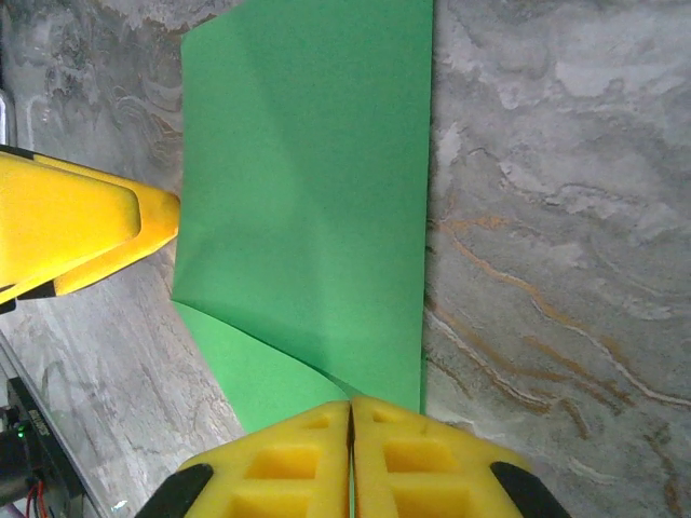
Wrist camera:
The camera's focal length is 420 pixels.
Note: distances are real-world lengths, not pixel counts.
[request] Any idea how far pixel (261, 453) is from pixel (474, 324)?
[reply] Best guess: 5.6 centimeters.
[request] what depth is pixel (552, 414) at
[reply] 9.0 centimeters, roughly.
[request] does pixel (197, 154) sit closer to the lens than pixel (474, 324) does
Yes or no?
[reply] No
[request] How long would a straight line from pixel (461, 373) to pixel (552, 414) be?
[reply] They're about 2.2 centimeters apart.
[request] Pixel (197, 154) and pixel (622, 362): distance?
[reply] I'd say 15.3 centimeters.
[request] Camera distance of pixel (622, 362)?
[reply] It's about 8.0 centimeters away.
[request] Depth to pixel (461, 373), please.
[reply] 10.3 centimeters, roughly.
